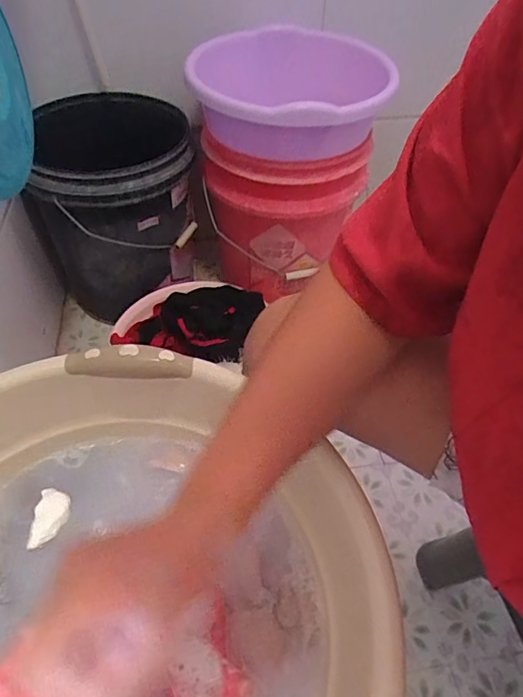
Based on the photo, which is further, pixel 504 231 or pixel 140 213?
pixel 140 213

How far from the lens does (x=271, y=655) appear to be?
0.382 metres

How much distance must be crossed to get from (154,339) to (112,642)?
68.6 cm

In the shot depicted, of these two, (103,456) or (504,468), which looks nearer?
(504,468)

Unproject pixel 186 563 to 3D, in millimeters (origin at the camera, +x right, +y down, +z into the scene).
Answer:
(-38, 109, 244)

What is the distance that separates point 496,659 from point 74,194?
95.4 cm

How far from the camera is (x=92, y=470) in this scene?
48.8 centimetres

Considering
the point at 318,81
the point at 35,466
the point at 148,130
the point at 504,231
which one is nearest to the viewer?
the point at 504,231

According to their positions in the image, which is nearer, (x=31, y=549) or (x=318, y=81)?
(x=31, y=549)

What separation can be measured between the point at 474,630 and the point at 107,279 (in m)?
0.857

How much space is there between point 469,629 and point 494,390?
59.6 cm

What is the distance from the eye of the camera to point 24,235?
864 millimetres

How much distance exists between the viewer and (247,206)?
874mm

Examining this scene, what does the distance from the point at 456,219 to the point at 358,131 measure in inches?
24.39

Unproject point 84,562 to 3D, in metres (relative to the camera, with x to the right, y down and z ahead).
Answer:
(-0.087, 0.106, 0.239)

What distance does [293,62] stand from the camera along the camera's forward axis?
92.7cm

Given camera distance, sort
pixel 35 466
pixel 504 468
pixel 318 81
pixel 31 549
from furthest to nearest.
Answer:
pixel 318 81, pixel 35 466, pixel 31 549, pixel 504 468

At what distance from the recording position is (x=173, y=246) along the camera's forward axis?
0.960m

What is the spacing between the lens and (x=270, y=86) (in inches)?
36.95

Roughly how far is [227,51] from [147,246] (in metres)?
0.376

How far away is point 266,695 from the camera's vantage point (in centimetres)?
36.6

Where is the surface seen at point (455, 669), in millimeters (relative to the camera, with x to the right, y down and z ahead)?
(267, 442, 665)

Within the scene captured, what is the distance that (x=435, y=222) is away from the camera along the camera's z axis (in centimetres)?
26.8
